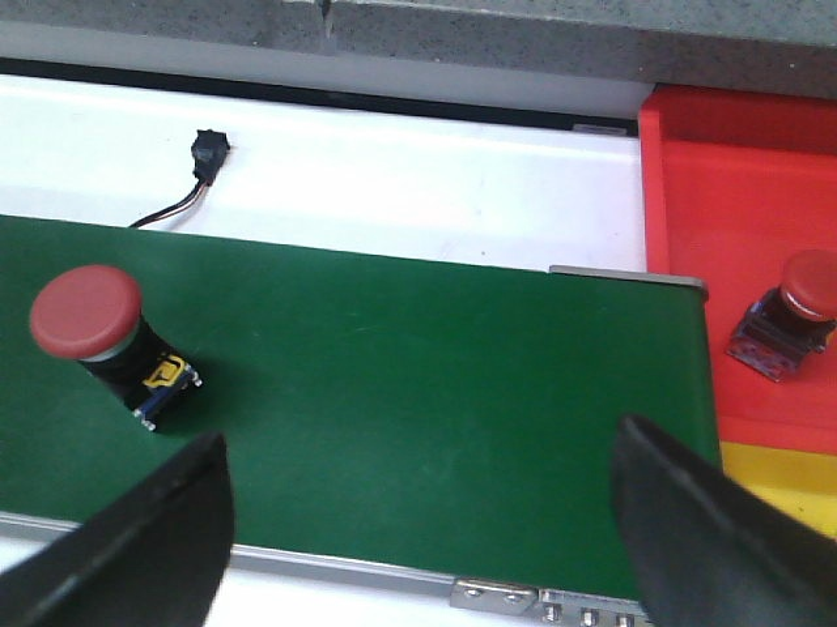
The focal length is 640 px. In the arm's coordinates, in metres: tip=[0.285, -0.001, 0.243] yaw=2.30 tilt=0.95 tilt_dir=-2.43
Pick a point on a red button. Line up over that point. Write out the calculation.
Red button: pixel (85, 310)
Spot straight below the gripper: (428, 615)
Error right in the image ≈ -0.120 m
Error up in the image ≈ 0.088 m
Image right, in the arm's axes = (cos(yaw), sin(yaw)) = (cos(2.30), sin(2.30)) = (-0.666, 0.746)
Image up, in the arm's axes = (-sin(yaw), cos(yaw)) = (-0.746, -0.666)
Move = error right × image right + error up × image up = -0.120 × (-0.666, 0.746) + 0.088 × (-0.746, -0.666) = (0.014, -0.148) m
Goal = tip + move = (0.285, -0.001) + (0.014, -0.148) = (0.299, -0.149) m
Distance to move = √(0.014² + (-0.148)²) = 0.149 m
Lined up before moving (within 0.02 m)? 0.149 ≥ 0.02, so no
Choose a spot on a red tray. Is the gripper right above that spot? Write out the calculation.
Red tray: pixel (739, 166)
Spot straight below the gripper: (428, 615)
Error right in the image ≈ 0.225 m
Error up in the image ≈ 0.288 m
Image right, in the arm's axes = (cos(yaw), sin(yaw)) = (cos(2.30), sin(2.30)) = (-0.666, 0.746)
Image up, in the arm's axes = (-sin(yaw), cos(yaw)) = (-0.746, -0.666)
Move = error right × image right + error up × image up = 0.225 × (-0.666, 0.746) + 0.288 × (-0.746, -0.666) = (-0.365, -0.024) m
Goal = tip + move = (0.285, -0.001) + (-0.365, -0.024) = (-0.080, -0.025) m
Distance to move = √((-0.365)² + (-0.024)²) = 0.366 m
Lined up (within 0.02 m)? 0.366 ≥ 0.02, so no
